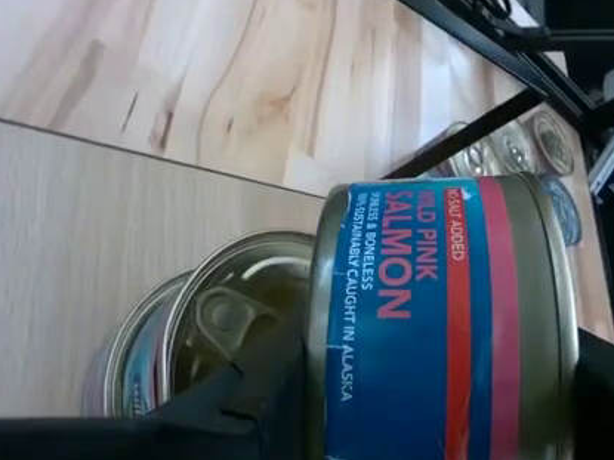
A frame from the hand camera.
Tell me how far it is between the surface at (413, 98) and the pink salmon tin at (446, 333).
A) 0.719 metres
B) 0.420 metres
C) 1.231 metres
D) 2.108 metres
B) 0.420 metres
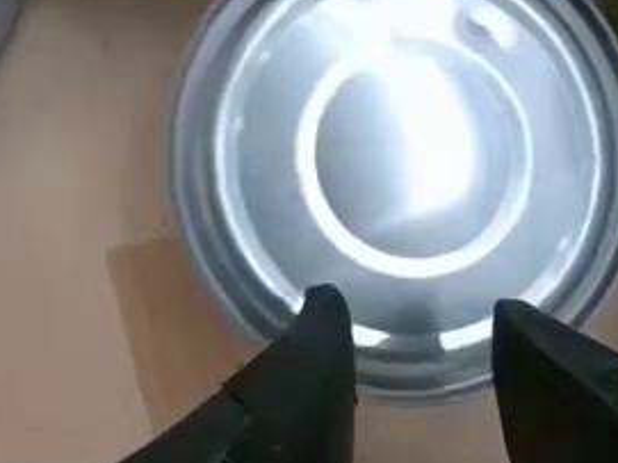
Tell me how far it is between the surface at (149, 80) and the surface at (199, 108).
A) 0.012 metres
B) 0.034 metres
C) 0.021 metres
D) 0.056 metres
B) 0.034 metres
